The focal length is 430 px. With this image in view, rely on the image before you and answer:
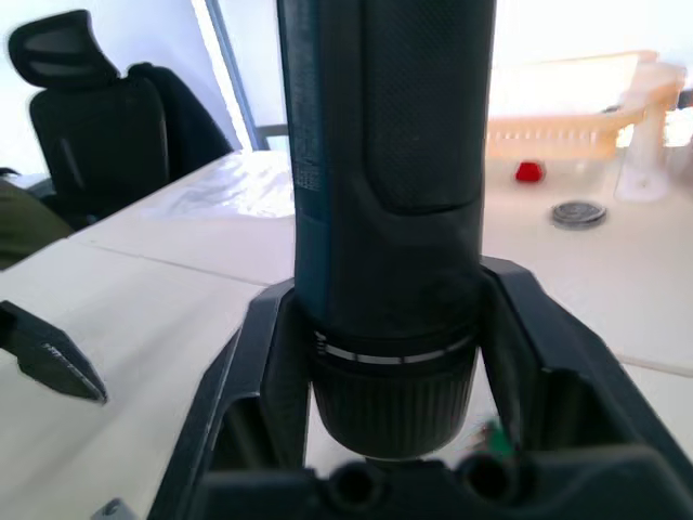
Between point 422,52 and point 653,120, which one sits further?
point 653,120

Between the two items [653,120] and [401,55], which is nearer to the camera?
[401,55]

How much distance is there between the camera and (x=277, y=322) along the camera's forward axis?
75 millimetres

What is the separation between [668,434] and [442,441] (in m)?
0.047

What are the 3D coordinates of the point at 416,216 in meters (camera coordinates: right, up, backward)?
(0.011, 0.007, -0.069)

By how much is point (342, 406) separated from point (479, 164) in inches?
2.10

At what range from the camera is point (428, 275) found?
0.239ft

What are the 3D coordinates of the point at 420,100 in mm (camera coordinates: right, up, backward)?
(11, 24, -63)

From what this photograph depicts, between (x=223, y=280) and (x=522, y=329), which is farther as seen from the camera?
(x=223, y=280)

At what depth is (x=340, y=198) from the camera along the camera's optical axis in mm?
68

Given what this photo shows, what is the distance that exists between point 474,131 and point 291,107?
3.0 centimetres

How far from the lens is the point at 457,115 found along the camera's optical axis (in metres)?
0.066

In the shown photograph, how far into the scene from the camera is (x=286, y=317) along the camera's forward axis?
0.078m

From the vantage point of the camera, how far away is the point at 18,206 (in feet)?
2.739

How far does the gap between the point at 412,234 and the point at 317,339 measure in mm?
27

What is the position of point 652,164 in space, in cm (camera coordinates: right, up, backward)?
(28.5, 8.8, -39.2)

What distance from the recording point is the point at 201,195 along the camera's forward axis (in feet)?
2.148

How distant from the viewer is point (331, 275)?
7.4cm

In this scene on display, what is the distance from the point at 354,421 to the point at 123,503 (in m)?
0.218

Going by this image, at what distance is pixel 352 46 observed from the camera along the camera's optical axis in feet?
0.200

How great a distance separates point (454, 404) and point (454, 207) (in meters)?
0.043
